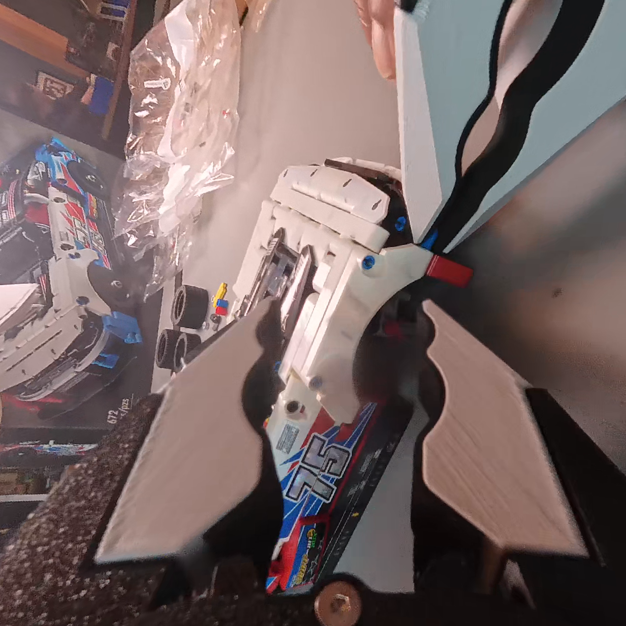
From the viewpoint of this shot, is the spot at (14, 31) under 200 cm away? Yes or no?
no

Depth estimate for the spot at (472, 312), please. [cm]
about 15.0 cm

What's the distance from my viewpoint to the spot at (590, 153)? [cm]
about 12.5 cm

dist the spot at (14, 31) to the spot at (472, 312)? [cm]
about 474.6 cm

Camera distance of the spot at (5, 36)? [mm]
about 3690 mm

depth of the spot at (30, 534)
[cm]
about 6.6 cm

